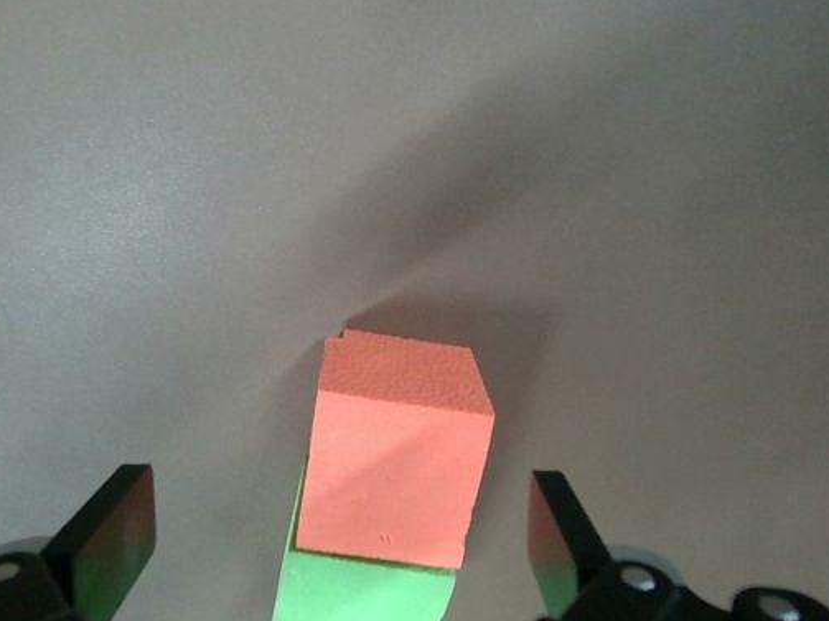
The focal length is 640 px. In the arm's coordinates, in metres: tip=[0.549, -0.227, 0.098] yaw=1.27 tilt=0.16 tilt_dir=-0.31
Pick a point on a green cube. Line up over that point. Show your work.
Green cube: at (363, 610)
Spot straight below the gripper: (350, 418)
Error right in the picture ≈ 0.002 m
Error up in the picture ≈ -0.077 m
Picture right, in the arm's axes = (cos(yaw), sin(yaw)) = (cos(1.27), sin(1.27)) = (0.296, 0.955)
Picture up, in the arm's axes = (-sin(yaw), cos(yaw)) = (-0.955, 0.296)
Move = error right * picture right + error up * picture up = 0.002 * (0.296, 0.955) + (-0.077) * (-0.955, 0.296) = (0.074, -0.021) m
Goal = tip + move = (0.549, -0.227) + (0.074, -0.021) = (0.623, -0.248) m
Distance to move = sqrt(0.074^2 + (-0.021)^2) = 0.077 m
Already lined up (within 0.02 m)? 0.077 >= 0.02, so no
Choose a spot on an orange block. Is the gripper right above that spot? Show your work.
Orange block: at (394, 462)
Spot straight below the gripper: (350, 418)
Error right in the picture ≈ 0.015 m
Error up in the picture ≈ -0.016 m
Picture right, in the arm's axes = (cos(yaw), sin(yaw)) = (cos(1.27), sin(1.27)) = (0.296, 0.955)
Picture up, in the arm's axes = (-sin(yaw), cos(yaw)) = (-0.955, 0.296)
Move = error right * picture right + error up * picture up = 0.015 * (0.296, 0.955) + (-0.016) * (-0.955, 0.296) = (0.020, 0.010) m
Goal = tip + move = (0.549, -0.227) + (0.020, 0.010) = (0.569, -0.217) m
Distance to move = sqrt(0.020^2 + 0.010^2) = 0.022 m
Lined up (within 0.02 m)? 0.022 >= 0.02, so no
